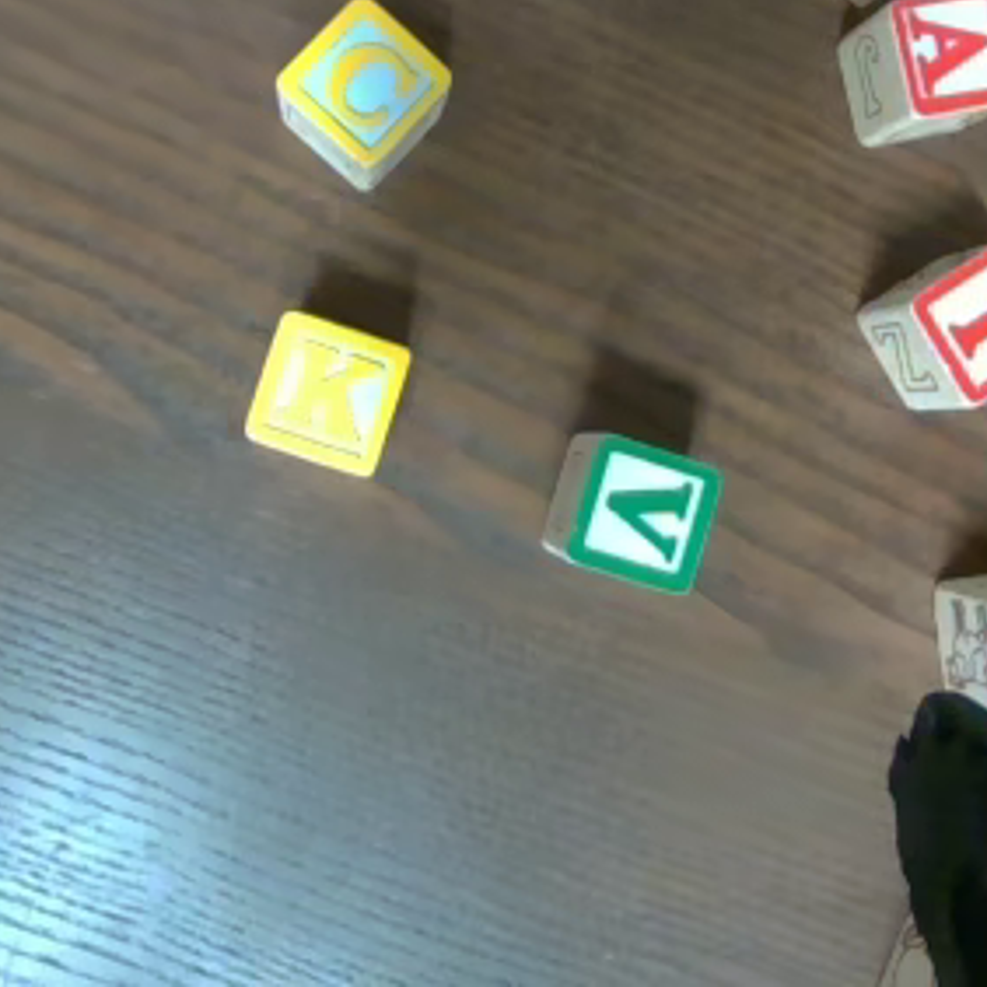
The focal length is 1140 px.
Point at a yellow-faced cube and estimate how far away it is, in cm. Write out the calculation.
Location: (365, 82)
Endpoints: (312, 148), (414, 38)
Apparent size = sqrt((414 - 312)**2 + (148 - 38)**2) = 150 px
Real size ~ 3.4 cm
Distance from the camera = focal length * real size / apparent size = 1140 * 3.4 / 150 = 25.8 cm
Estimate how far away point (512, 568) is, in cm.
28.3
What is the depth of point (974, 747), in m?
0.081
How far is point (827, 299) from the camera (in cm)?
29.4
